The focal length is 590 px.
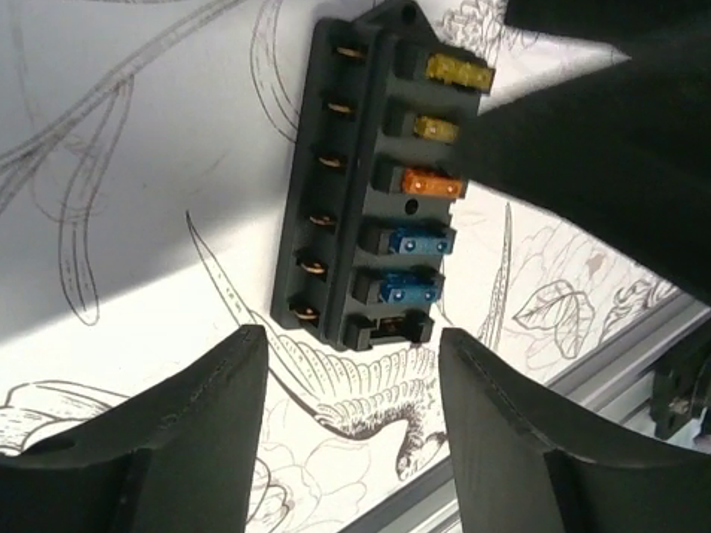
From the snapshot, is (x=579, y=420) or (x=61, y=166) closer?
(x=579, y=420)

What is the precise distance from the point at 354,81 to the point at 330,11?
0.023 m

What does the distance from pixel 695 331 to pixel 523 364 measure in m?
0.159

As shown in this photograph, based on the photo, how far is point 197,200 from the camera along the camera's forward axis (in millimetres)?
163

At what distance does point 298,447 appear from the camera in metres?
0.219

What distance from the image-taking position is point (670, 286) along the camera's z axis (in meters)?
0.336

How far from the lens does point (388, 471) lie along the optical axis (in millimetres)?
254

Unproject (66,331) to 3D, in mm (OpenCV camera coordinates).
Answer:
(-77, 17, 156)

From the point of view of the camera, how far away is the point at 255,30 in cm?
15.5

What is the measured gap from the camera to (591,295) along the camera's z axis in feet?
0.964

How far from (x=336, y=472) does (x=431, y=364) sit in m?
0.059

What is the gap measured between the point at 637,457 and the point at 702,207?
0.064 m

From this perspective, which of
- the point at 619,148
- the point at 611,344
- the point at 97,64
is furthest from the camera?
the point at 611,344

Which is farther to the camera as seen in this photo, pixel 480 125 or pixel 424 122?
pixel 424 122

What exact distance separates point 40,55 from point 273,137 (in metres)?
0.062

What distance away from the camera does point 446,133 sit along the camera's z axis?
0.157 metres

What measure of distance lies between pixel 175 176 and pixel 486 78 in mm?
88

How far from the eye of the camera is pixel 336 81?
16.4 centimetres

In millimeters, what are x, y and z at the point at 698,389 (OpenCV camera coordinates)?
(227, 81, 381)

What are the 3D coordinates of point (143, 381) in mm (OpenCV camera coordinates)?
(-63, 34, 174)

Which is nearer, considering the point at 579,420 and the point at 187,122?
the point at 579,420

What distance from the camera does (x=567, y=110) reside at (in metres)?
0.104

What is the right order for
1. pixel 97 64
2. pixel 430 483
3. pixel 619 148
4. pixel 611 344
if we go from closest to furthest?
pixel 619 148 < pixel 97 64 < pixel 430 483 < pixel 611 344
